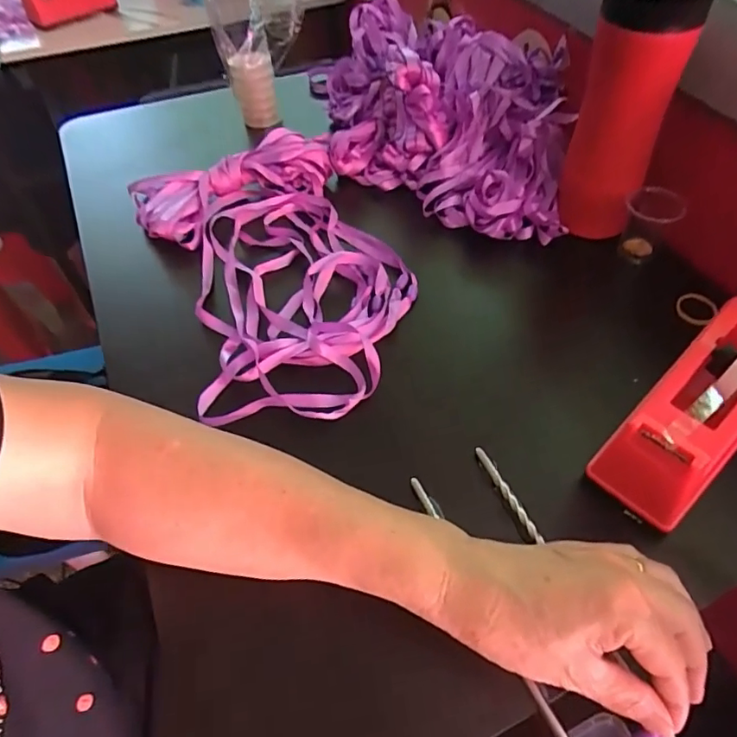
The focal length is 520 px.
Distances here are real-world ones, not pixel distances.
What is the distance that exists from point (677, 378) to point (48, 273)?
1.736 metres

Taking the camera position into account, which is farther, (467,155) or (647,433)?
(467,155)

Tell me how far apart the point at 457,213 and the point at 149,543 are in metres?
0.393

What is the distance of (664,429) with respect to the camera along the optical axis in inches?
10.87

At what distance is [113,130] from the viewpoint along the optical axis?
2.677ft

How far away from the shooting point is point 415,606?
0.250m

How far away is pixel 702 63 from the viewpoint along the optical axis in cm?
43.0

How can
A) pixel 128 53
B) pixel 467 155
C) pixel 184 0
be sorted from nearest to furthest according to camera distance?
pixel 467 155 < pixel 184 0 < pixel 128 53

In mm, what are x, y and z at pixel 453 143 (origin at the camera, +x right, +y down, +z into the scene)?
(89, -231, 556)

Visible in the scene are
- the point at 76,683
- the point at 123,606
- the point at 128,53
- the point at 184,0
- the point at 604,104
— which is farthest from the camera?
the point at 128,53

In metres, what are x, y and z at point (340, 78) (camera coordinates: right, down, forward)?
(-0.031, -0.352, 0.674)

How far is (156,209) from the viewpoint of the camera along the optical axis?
546 mm

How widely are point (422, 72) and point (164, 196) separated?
11.34 inches

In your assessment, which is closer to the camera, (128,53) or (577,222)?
(577,222)

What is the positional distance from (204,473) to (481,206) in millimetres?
356

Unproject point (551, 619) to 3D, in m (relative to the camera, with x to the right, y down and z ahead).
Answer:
(0.083, 0.114, 0.224)

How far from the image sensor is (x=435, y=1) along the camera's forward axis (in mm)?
902

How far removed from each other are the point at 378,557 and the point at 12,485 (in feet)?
0.609

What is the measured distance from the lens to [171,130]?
2.647 ft

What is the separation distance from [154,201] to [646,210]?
1.550 feet

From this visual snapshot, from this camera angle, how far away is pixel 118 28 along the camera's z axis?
1145 mm

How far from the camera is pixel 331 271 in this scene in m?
0.479

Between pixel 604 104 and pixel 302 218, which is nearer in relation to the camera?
pixel 604 104
